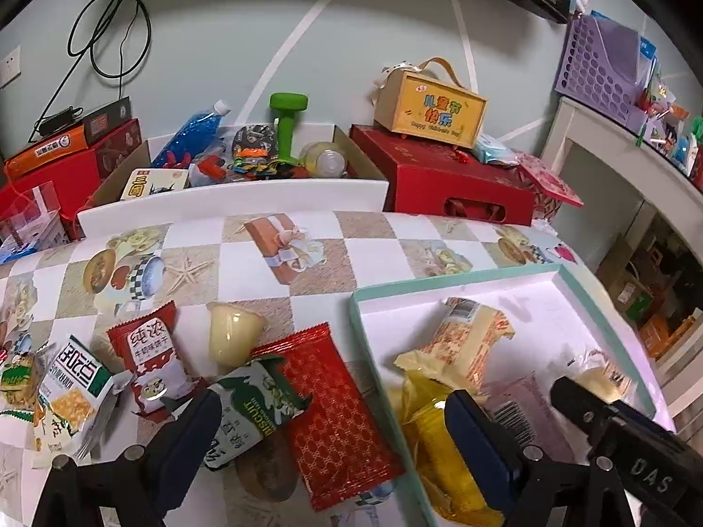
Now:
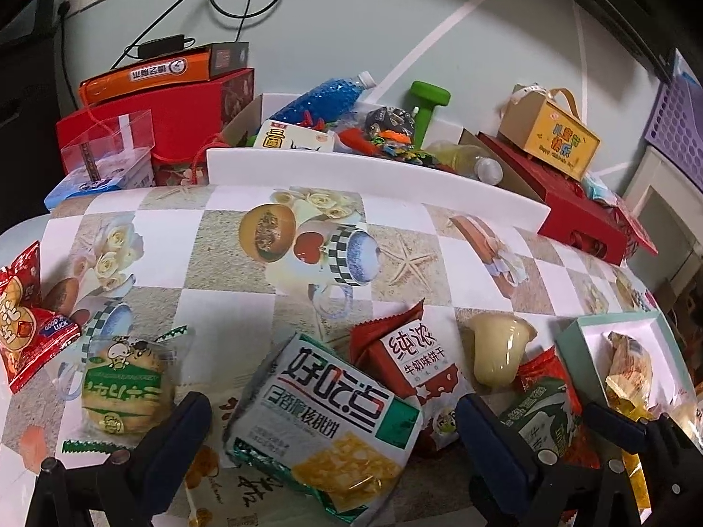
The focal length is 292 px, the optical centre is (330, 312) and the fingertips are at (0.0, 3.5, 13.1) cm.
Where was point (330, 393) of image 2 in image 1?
[73, 366]
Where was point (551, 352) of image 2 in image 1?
[314, 329]
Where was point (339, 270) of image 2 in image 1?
[135, 290]
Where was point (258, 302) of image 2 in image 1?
[87, 321]
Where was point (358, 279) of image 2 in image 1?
[146, 295]
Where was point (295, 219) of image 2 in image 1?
[115, 258]
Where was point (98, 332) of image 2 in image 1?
[13, 352]
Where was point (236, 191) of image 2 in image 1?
[89, 244]
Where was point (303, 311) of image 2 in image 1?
[109, 323]
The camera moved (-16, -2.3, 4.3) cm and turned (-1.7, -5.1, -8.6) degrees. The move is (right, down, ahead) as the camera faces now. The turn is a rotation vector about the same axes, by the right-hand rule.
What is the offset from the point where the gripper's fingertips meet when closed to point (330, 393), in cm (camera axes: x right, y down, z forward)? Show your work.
In image 1: (73, 366)
Lens distortion: too large to triangulate
Depth by eye ≈ 10.5 cm
Right of the camera = (x − centre x) × depth ÷ focal length = (330 − 330) × 10.5 ÷ 292 = 0.0 cm
Down from the camera = (y − centre y) × depth ÷ focal length = (393 − 312) × 10.5 ÷ 292 = 2.9 cm
From the fingertips = (right, down, depth) − fingertips = (0.0, 2.9, 10.5) − (0.0, 3.5, 13.1) = (0.0, -0.6, -2.6) cm
If I closed now, would that point be between the fingertips? maybe
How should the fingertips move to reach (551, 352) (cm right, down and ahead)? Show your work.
In image 1: (314, 329)
Lens distortion: too large to triangulate
Depth by eye ≈ 17.2 cm
Right of the camera ≈ 16.5 cm
Down from the camera ≈ 3.0 cm
From the fingertips = (right, down, depth) − fingertips = (16.5, 3.0, 17.2) − (0.0, 3.5, 13.1) = (16.5, -0.5, 4.1) cm
If I closed now, would that point be between the fingertips? no
